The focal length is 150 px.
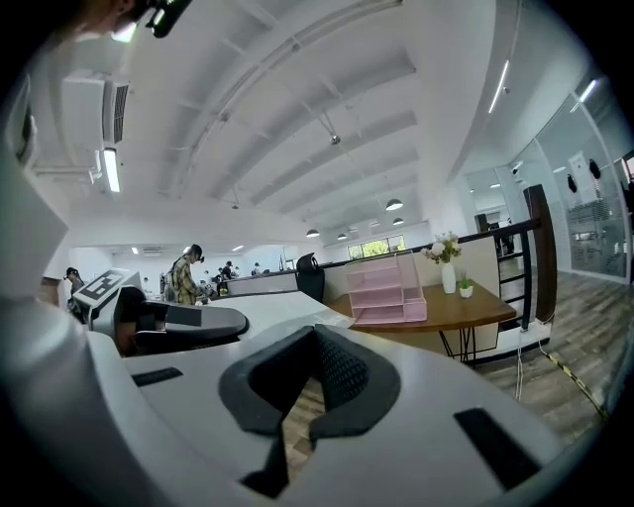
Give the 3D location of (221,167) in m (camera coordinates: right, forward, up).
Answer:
(-2.200, 2.912, 1.950)

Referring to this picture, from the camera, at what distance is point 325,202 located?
537.0 centimetres

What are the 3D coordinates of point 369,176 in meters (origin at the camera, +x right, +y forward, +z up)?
(1.699, 4.280, 2.333)

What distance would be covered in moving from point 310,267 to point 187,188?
405.7 centimetres

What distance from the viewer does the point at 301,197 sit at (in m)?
5.059

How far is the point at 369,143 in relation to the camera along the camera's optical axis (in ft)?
9.972

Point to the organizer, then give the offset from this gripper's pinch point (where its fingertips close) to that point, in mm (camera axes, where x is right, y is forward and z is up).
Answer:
(386, 290), offset (314, 485, -118)

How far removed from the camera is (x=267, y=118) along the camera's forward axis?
2.091 metres

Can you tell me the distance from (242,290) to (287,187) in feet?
11.209

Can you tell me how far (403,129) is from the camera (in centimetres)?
259.9

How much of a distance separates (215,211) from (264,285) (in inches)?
152.72

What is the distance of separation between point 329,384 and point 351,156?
14.023 ft

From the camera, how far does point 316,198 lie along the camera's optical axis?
5063 millimetres

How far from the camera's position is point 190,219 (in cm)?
374.6

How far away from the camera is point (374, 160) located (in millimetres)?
3662

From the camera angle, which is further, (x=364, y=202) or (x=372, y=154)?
(x=364, y=202)

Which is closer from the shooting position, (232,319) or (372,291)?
(232,319)

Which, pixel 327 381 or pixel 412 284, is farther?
pixel 412 284
